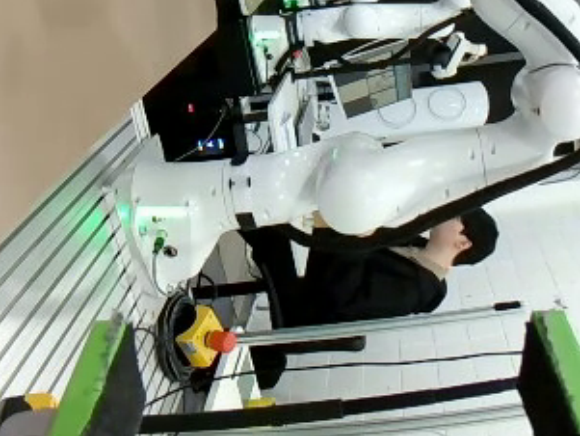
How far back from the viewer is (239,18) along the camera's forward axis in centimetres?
196.7

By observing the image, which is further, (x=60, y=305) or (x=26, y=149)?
(x=60, y=305)

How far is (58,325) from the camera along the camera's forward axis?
0.815 m

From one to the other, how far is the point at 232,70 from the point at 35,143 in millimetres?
1573

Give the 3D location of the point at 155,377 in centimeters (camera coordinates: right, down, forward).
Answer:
(-21.2, 25.2, 106.9)

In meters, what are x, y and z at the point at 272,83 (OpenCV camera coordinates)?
(-0.058, -0.430, 2.221)

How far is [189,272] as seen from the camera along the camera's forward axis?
1120 mm

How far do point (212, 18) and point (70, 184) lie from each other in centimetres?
39.8

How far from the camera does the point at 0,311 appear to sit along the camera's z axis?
0.700m

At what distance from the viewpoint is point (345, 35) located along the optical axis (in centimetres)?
208.2

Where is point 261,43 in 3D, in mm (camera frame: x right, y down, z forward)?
(-93, -535, 2103)

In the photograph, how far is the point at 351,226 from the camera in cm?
100.8

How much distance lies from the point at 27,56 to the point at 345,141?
23.31 inches

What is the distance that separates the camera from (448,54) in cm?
245.2

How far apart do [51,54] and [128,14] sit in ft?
0.685

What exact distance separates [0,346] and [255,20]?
1.593m

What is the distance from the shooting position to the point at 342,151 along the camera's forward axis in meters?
1.019

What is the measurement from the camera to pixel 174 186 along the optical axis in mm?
1047

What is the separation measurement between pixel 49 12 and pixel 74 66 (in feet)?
0.200
